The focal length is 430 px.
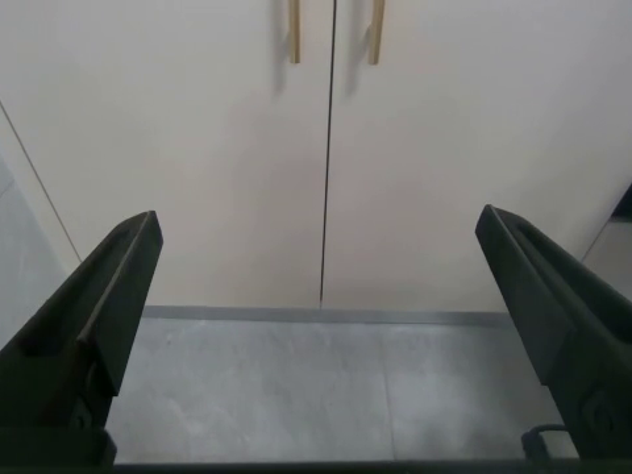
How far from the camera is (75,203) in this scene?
0.591 metres

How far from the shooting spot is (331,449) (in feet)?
2.244

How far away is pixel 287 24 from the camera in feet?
1.423

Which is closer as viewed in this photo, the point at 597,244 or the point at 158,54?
the point at 158,54

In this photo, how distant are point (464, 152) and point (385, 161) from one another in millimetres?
95

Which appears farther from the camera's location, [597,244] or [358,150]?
[597,244]

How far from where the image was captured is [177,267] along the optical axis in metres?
0.684

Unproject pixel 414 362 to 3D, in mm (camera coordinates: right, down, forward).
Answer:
(178, 230, 801)

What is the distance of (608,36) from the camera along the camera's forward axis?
1.473 ft

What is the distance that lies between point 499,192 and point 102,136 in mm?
513

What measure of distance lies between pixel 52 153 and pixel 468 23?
0.507 metres

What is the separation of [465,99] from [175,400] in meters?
0.640

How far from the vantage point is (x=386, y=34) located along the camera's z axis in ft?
1.457

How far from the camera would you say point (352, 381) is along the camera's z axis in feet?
2.526

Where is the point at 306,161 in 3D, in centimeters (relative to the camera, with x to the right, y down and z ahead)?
(-1.3, -9.5, 55.0)

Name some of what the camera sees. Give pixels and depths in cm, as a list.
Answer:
- cabinet doors (337,145): 53.5 cm

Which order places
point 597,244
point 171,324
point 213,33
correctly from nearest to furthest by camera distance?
point 213,33
point 597,244
point 171,324

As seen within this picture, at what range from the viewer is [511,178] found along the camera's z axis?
1.873 ft
